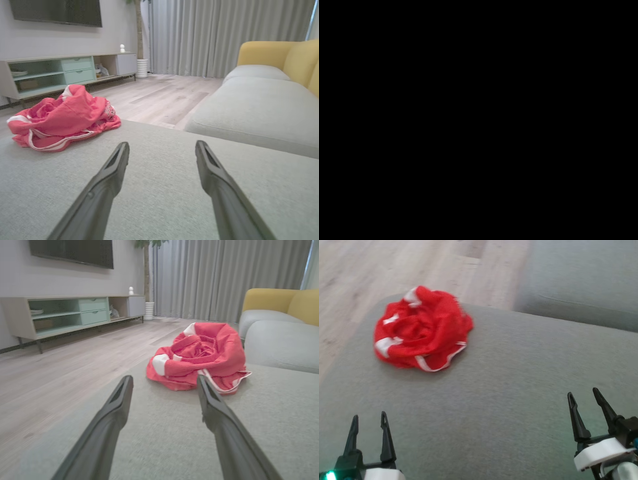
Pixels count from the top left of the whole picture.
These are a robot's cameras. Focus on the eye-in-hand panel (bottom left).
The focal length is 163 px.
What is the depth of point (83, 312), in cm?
184.2
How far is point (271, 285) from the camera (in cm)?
297.3
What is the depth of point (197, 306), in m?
3.590
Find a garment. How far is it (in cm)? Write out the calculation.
Position in the image: (199, 355)
Edge pixels: (155, 353), (245, 360)
Apparent span = sqrt((245 - 155)^2 + (360 - 353)^2) = 90 px
Real span ≈ 19.0 cm
Distance from the camera = focal length * real span / apparent span = 163 * 19.0 / 90 = 34.4 cm
